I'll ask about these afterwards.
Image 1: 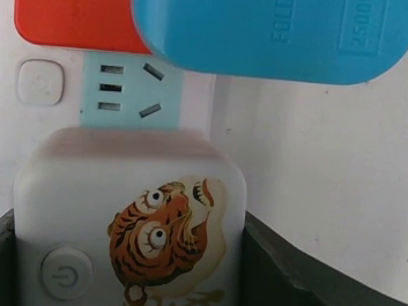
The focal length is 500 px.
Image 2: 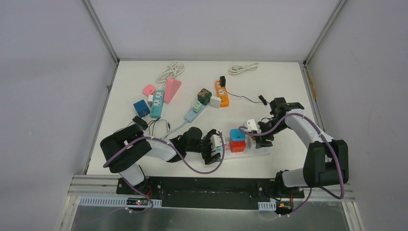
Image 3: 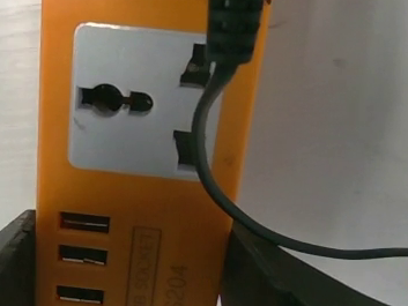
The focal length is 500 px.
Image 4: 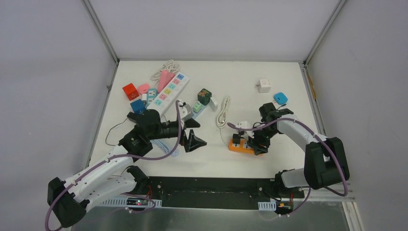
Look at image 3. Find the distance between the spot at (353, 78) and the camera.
Somewhere near 14.6 centimeters.
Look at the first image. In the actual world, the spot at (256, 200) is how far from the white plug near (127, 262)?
Close to 10.5 centimeters.
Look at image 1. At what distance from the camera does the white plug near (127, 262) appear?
It's roughly 11.6 centimeters from the lens.
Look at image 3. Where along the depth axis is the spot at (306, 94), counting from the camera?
Roughly 14.8 centimeters from the viewpoint.
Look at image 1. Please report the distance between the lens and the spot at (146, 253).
That's 11.7 centimeters.
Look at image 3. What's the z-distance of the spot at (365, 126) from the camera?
I'd estimate 15.1 centimeters.
